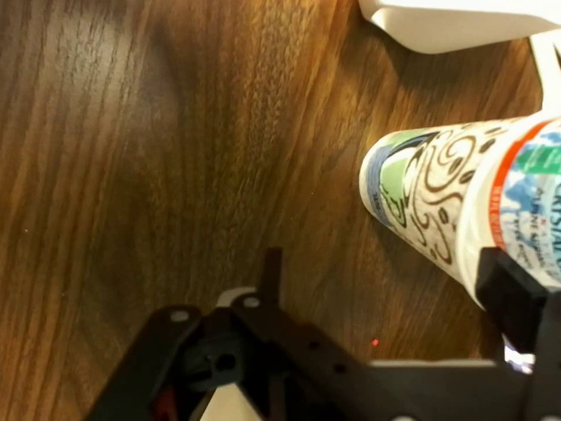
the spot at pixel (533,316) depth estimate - 4.8 in
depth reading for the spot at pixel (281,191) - 10.1 in
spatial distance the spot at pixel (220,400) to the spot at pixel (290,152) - 6.1 in
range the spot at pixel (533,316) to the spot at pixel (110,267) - 8.0 in
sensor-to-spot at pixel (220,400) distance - 10.2 in
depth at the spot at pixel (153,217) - 9.4 in
